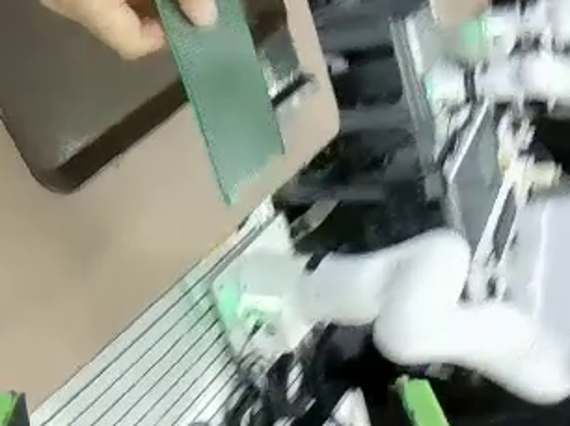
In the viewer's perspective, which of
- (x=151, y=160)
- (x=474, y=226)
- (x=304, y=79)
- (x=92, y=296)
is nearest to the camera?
(x=92, y=296)

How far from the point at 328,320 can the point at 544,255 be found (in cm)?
148.8

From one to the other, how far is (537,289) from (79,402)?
1830 mm

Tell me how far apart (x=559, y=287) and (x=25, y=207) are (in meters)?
2.03

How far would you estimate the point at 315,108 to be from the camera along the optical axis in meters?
1.21

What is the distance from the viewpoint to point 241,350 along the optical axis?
1211 millimetres

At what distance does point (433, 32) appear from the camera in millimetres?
2165

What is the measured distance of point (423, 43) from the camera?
208.3 cm

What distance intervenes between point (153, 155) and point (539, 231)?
1.96m

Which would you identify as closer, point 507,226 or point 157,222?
point 157,222

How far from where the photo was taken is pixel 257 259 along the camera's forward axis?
124.1cm

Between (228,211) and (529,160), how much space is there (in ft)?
8.00

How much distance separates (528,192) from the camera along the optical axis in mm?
3021

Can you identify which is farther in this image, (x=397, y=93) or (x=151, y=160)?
(x=397, y=93)

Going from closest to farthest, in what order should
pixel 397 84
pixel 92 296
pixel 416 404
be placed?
pixel 416 404, pixel 92 296, pixel 397 84

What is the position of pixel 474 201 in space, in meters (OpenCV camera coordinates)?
(0.668, -0.036, 2.308)

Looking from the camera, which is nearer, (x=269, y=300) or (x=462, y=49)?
(x=269, y=300)

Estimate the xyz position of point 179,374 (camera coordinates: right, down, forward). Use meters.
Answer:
(-0.174, 0.275, 1.102)

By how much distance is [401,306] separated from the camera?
1.02m

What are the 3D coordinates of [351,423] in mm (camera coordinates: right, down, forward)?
(159, 485, 1500)

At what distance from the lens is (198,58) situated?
1.190ft

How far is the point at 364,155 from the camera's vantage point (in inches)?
101.04

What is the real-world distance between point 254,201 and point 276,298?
0.22 metres
